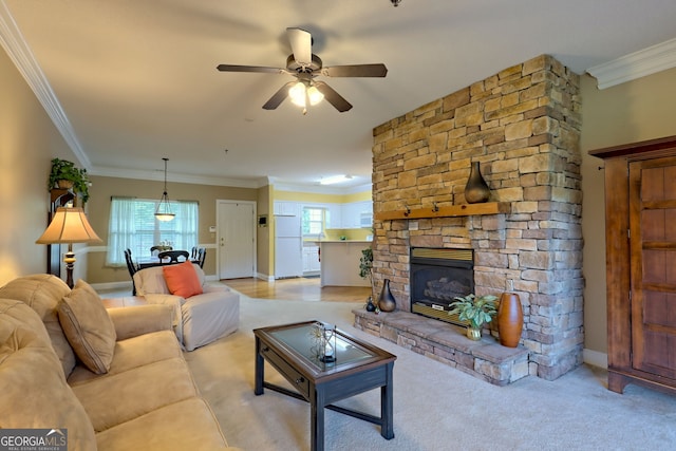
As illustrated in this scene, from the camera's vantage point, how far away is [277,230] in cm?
803

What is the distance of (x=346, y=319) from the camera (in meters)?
4.38

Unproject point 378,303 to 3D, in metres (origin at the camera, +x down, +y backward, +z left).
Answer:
(0.93, -3.84, -0.48)

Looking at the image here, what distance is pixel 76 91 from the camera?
3191mm

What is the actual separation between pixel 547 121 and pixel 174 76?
3189mm

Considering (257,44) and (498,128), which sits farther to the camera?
(498,128)

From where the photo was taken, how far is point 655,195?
2.20 meters

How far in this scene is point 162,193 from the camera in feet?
24.2

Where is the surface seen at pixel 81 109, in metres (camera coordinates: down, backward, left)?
(-1.30, -3.64, 2.87)

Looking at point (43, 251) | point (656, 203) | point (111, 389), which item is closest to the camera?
point (111, 389)

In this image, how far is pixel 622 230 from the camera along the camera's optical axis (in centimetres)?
235

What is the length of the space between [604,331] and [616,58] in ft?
7.49

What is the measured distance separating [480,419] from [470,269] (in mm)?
1408

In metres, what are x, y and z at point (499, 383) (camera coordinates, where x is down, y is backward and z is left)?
(1.20, -2.46, -1.22)

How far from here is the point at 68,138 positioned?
4438 millimetres

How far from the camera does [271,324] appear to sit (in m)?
4.15

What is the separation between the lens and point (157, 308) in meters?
2.55

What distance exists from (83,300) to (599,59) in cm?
414

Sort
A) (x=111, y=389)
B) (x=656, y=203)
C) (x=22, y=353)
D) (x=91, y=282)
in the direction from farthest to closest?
(x=91, y=282), (x=656, y=203), (x=111, y=389), (x=22, y=353)

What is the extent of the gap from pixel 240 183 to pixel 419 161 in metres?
5.82

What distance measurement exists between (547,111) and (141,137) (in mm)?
5017

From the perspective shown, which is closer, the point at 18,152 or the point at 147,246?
the point at 18,152

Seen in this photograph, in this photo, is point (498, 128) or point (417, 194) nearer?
point (498, 128)
